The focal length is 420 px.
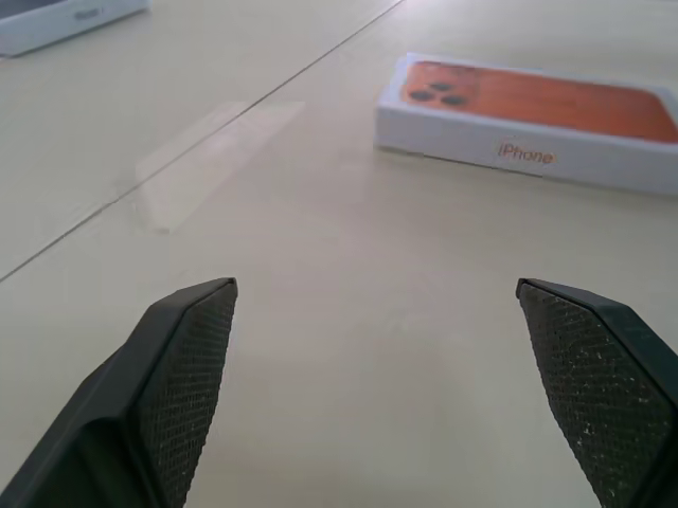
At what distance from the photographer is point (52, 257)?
0.646 feet

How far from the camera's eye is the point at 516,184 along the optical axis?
0.792 ft

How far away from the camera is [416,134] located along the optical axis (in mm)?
253

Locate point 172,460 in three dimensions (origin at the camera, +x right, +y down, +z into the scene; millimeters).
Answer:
(-26, 32, 65)

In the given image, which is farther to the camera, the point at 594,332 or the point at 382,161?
the point at 382,161

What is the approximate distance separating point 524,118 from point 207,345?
22.7cm

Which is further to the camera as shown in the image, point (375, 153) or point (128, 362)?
point (375, 153)

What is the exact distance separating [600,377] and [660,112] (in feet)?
0.84

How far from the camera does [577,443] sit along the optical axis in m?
0.08

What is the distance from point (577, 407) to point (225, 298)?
7.5 centimetres

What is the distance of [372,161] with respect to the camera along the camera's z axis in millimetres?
258

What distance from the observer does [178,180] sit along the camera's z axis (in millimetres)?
243

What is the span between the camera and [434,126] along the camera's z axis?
245 mm

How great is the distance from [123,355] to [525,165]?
240mm

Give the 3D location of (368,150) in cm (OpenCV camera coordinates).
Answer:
(1.8, -6.7, 26.6)

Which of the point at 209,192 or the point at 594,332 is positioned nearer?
the point at 594,332

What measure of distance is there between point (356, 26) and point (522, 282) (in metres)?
0.43

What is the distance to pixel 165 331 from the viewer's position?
68 millimetres

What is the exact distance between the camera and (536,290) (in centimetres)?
9.5

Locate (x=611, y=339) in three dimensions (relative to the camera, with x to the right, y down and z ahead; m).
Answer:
(0.045, 0.014, 0.068)
